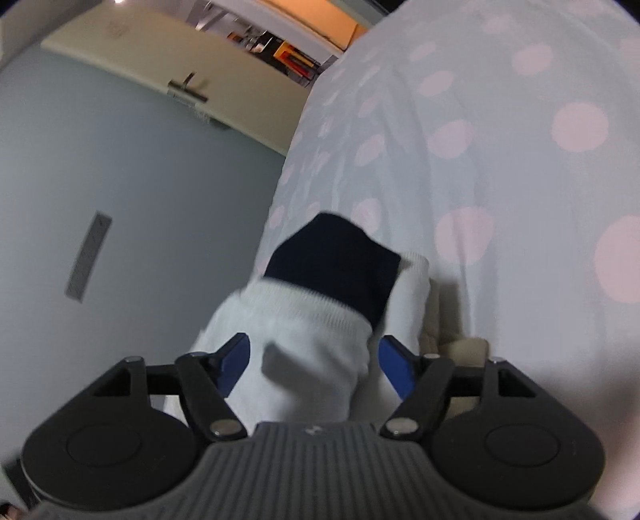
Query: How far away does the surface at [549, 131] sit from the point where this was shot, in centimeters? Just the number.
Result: 23
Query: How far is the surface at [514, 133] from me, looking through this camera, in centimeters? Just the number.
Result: 27
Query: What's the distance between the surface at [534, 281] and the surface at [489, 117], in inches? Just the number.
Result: 9
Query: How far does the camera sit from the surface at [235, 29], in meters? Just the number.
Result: 2.80
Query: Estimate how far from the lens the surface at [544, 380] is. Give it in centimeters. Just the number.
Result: 18
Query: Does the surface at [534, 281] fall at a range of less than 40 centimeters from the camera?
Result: Yep.
